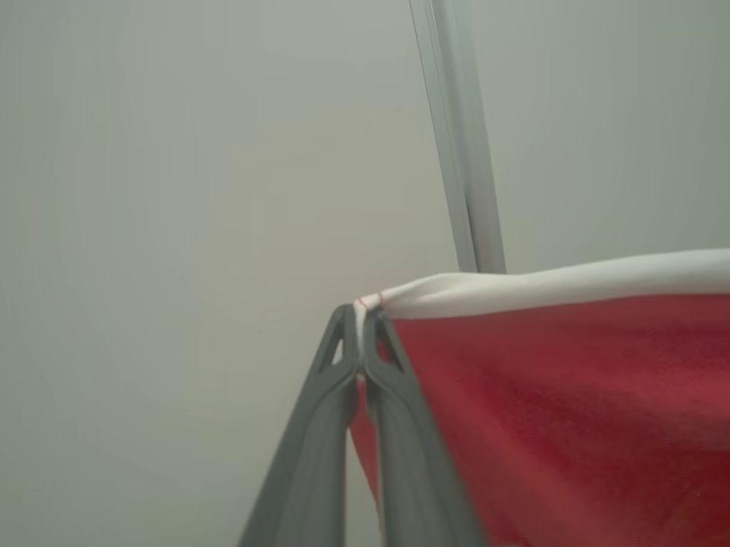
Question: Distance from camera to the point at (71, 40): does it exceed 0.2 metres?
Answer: yep

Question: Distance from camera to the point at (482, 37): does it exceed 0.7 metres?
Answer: nope

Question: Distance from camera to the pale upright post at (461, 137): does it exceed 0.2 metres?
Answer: yep

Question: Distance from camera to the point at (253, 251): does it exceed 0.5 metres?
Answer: nope

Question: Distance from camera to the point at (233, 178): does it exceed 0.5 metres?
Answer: nope

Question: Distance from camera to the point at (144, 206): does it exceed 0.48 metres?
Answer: nope

